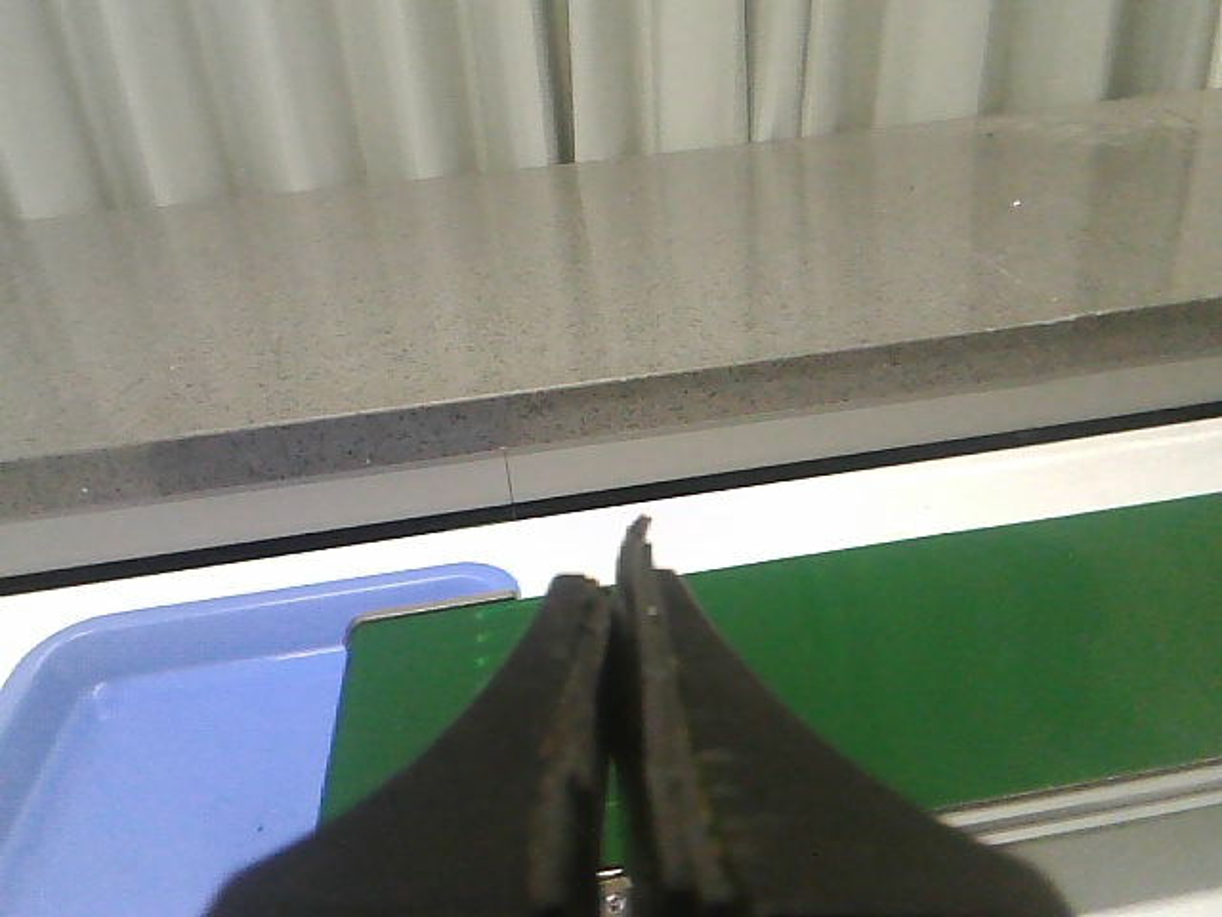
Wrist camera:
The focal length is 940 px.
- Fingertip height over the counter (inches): 7
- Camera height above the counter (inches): 10
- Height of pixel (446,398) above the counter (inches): 0
